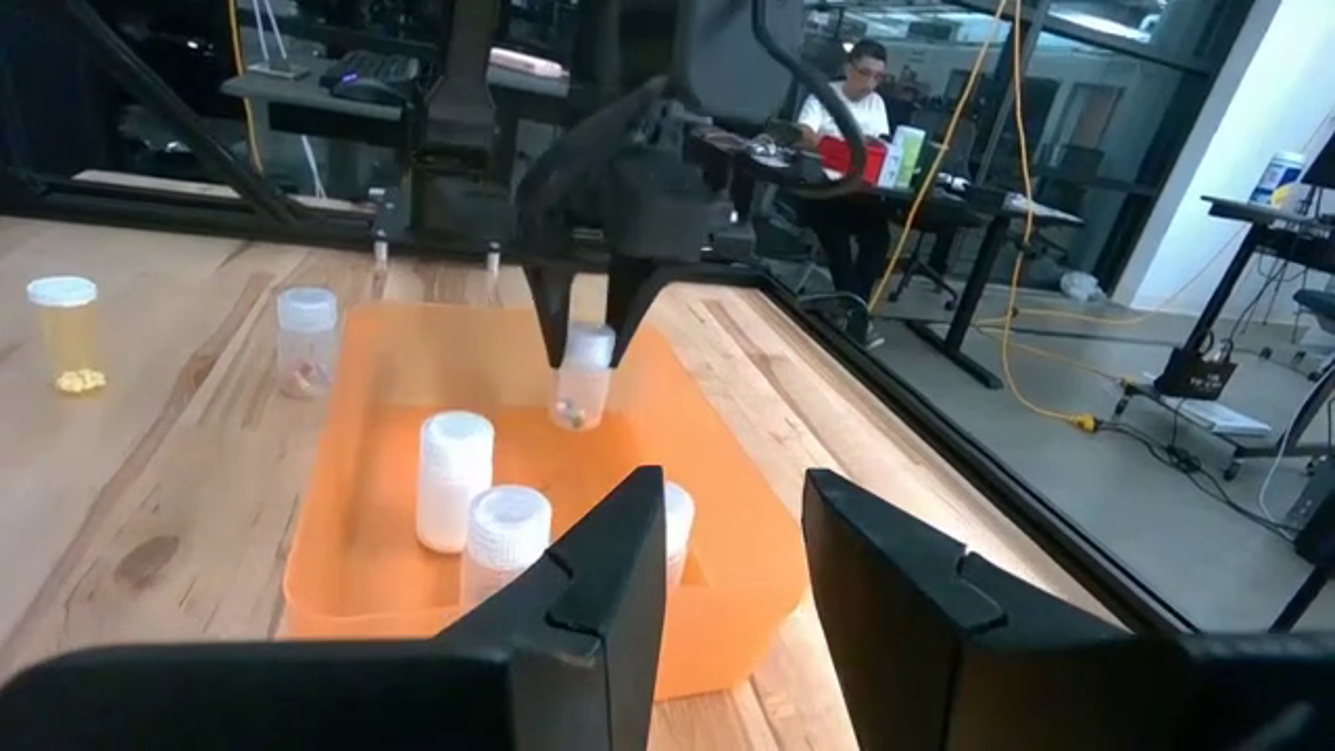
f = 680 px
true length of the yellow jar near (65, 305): 63 mm
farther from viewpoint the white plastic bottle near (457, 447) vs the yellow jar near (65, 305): the yellow jar
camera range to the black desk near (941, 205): 2834 mm
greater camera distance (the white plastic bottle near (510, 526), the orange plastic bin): the orange plastic bin
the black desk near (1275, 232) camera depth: 2526 mm
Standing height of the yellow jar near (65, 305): 59 mm
